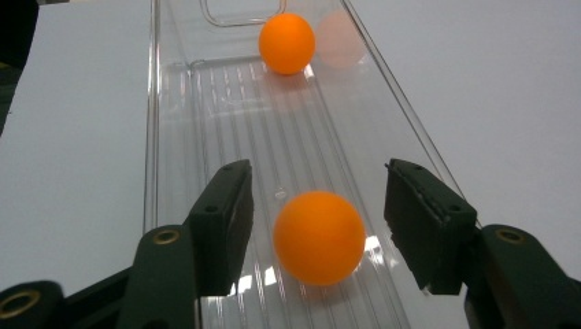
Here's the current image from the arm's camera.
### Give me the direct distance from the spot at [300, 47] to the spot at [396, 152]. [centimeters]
9.6 cm

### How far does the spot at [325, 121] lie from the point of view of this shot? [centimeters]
20.8 cm

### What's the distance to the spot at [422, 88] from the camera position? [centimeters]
23.0 cm

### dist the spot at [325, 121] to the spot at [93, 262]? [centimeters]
16.1 cm

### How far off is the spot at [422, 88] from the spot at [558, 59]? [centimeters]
13.6 cm

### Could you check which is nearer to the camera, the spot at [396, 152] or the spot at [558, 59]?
The spot at [396, 152]

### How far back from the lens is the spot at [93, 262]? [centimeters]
15.6 cm

